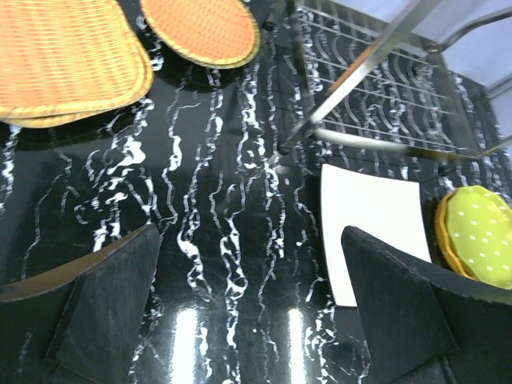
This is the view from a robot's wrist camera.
If an object at the centre and the top woven plate located at (70, 54) were listed from right to left, would the top woven plate located at (70, 54) be listed after or before the centre object?
after
Sliding the top woven plate located at (70, 54) straight sideways out of the frame, which way is the shorter trip, left or right?
left
